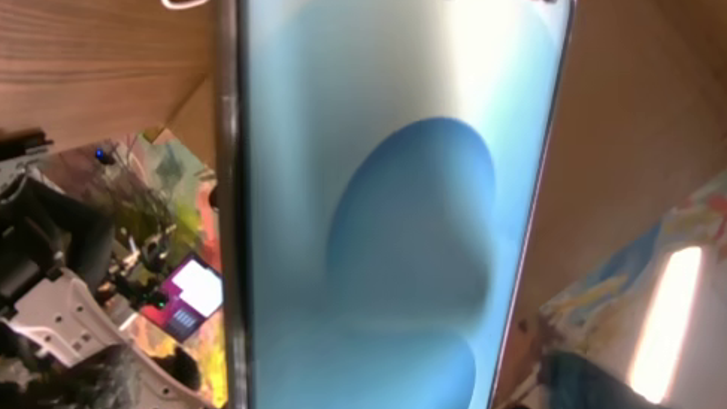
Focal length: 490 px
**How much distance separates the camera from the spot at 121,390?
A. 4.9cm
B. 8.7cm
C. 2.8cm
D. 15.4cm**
B

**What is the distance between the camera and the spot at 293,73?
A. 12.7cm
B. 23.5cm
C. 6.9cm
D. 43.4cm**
C

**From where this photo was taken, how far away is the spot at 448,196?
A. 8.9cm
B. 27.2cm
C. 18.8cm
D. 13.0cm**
A

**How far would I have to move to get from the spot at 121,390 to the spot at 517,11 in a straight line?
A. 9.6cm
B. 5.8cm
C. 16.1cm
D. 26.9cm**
A

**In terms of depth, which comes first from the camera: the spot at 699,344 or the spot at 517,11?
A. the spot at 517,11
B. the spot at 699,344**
A

